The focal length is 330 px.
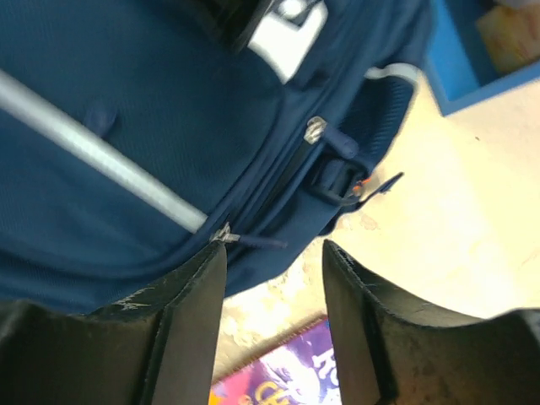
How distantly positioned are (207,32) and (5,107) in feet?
0.35

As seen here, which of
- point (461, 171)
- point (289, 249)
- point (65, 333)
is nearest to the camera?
point (65, 333)

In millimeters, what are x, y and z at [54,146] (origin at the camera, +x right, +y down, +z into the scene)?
(-102, -28, 151)

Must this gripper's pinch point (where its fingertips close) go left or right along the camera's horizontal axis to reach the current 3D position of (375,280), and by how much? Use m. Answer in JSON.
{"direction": "right", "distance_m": 0.031}

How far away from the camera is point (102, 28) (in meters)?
0.18

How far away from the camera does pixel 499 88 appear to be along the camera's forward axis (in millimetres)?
312

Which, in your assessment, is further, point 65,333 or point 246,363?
point 246,363

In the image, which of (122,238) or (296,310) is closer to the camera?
(122,238)

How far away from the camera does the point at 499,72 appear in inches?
14.75

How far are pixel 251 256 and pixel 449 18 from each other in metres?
0.35

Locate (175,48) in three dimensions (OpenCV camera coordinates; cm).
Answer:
(-5.7, -9.0, 18.6)

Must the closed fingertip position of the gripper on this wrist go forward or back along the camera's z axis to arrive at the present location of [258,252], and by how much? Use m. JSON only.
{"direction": "forward", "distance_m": 0.056}

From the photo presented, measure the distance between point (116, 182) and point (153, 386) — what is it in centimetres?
11.8

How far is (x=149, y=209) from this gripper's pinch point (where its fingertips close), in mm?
66

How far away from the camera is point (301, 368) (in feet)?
0.87

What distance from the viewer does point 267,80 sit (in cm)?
19.5

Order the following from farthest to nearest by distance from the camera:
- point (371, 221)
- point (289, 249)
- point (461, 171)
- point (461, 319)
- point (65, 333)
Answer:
point (461, 171) > point (371, 221) > point (289, 249) > point (461, 319) > point (65, 333)

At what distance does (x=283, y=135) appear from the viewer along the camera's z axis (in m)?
0.21

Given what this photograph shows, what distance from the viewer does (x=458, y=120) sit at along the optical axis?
36.7 cm

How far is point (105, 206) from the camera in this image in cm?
15.8

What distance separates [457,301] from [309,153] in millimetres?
251

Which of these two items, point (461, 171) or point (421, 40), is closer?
point (421, 40)

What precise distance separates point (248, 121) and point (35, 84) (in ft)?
0.35

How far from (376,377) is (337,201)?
16.0 cm

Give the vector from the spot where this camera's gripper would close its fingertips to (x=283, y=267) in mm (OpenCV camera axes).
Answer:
(6, 22, 74)

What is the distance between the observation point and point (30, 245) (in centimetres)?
14.5

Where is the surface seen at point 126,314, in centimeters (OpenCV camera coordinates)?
(-3.2, 2.2, 6.9)
